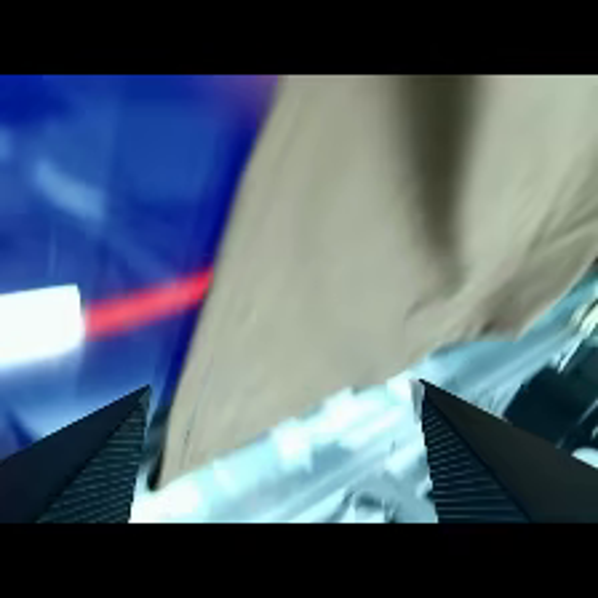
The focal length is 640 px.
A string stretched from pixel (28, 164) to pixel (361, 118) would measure 14.1 centimetres.
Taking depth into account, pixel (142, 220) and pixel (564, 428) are 63.5 centimetres apart.
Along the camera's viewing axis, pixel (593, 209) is 55.8 centimetres out.
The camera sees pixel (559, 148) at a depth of 43.0 centimetres.
